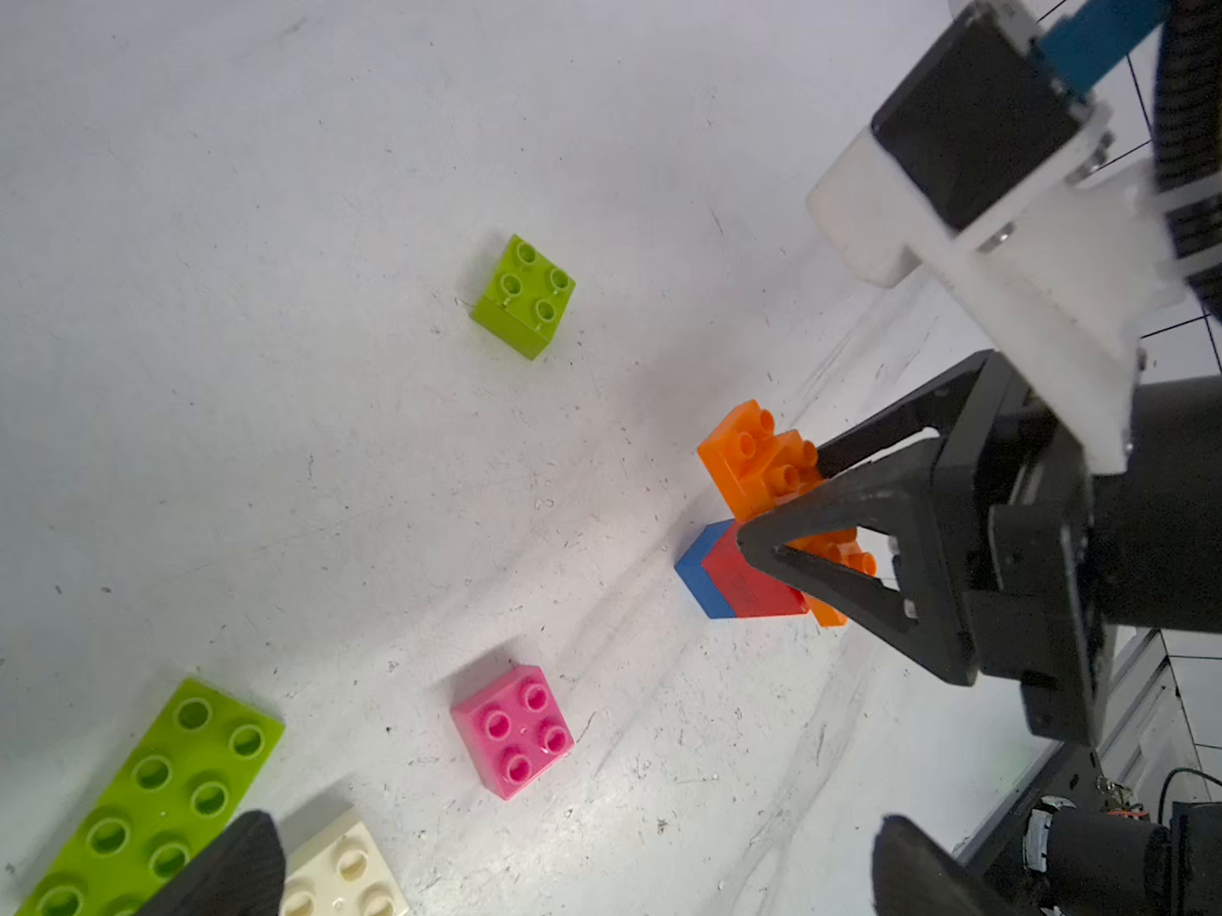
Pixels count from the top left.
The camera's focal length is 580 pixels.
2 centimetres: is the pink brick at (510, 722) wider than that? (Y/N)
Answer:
Y
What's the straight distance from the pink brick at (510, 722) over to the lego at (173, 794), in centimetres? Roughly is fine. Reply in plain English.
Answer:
Taking depth into account, the pink brick at (510, 722) and the lego at (173, 794) are 10 centimetres apart.
